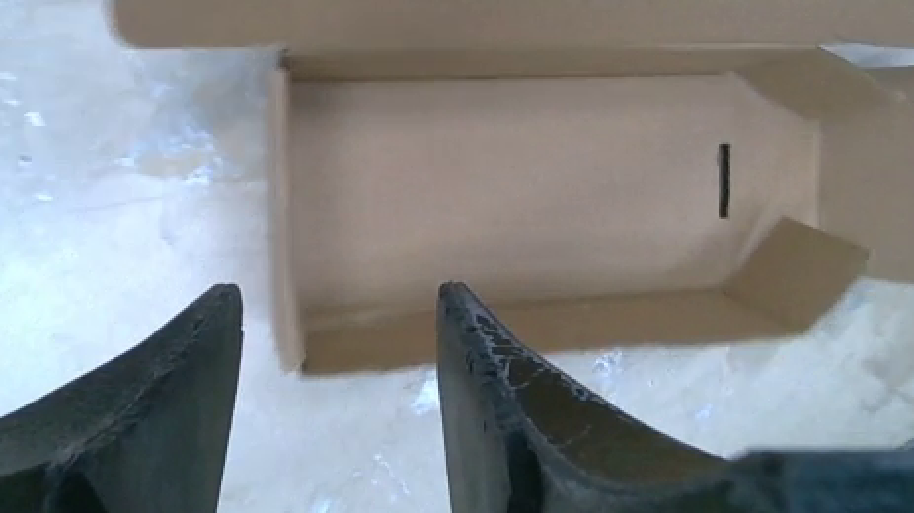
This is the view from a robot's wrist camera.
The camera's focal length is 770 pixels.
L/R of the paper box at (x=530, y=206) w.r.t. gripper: Right.
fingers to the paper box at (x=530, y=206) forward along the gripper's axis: 10.8 centimetres.
